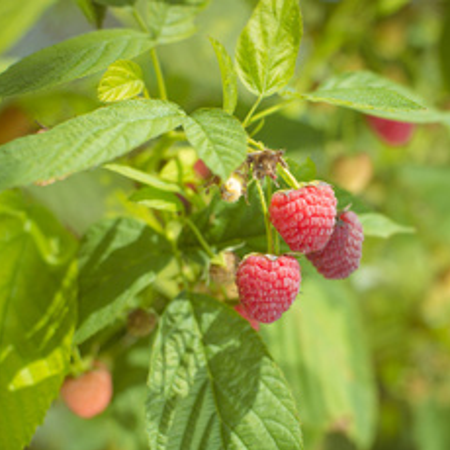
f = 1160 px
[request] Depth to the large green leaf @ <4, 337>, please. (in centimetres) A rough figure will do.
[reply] 36 cm.
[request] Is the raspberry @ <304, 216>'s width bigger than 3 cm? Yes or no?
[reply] No.
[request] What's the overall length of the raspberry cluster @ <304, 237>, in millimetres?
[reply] 43 mm.
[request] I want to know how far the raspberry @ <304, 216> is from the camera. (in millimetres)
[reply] 324 mm.
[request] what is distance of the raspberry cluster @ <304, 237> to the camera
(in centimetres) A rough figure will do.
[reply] 33 cm.
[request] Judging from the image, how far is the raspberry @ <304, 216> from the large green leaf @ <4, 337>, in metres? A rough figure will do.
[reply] 0.10 m.
